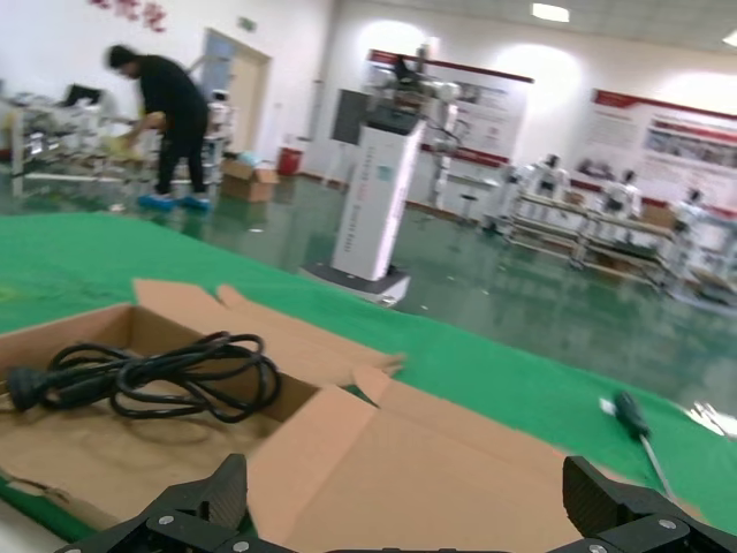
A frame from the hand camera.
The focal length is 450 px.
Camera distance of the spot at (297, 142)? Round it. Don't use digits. twenty-four feet
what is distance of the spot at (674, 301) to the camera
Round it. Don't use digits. eighteen feet
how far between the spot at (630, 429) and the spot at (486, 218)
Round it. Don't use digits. twenty feet
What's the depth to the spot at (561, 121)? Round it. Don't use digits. twenty feet
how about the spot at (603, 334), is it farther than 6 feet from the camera yes
